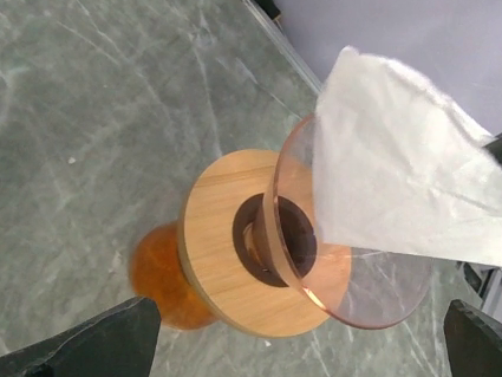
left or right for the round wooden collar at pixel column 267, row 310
left
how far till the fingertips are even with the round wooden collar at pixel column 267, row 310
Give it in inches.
3.2 in
